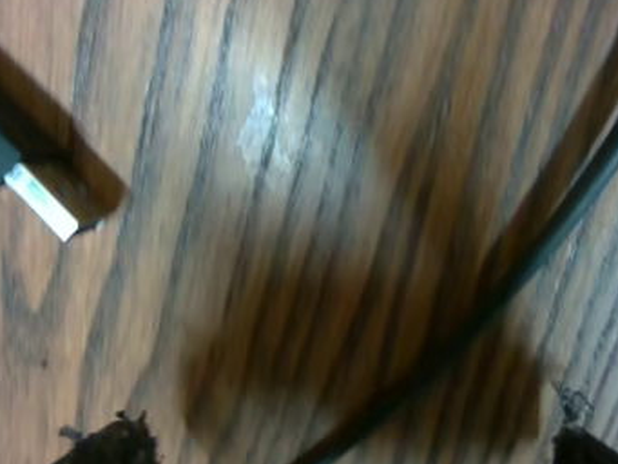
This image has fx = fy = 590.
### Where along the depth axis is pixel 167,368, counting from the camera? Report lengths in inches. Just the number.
4.5

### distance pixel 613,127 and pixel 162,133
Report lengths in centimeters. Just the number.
7.1

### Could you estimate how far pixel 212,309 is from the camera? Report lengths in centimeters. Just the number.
10.7

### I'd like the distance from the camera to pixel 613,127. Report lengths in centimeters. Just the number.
8.4

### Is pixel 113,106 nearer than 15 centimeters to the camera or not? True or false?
true

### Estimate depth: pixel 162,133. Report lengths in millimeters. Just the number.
100

